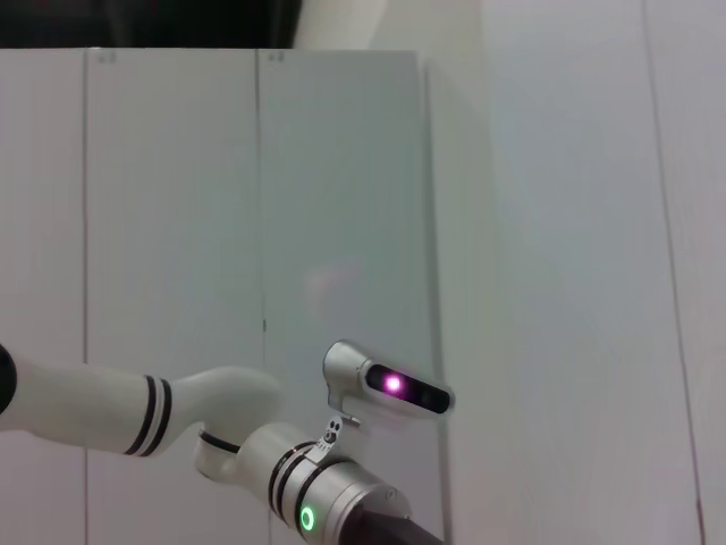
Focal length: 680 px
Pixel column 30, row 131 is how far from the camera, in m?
1.24 meters.
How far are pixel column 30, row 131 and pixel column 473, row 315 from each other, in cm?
85 centimeters.
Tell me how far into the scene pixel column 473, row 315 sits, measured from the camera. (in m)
1.13 meters.
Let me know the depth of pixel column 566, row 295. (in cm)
84 centimeters.
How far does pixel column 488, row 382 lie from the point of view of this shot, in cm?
108 centimeters.
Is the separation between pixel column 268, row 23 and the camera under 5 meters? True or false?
True.
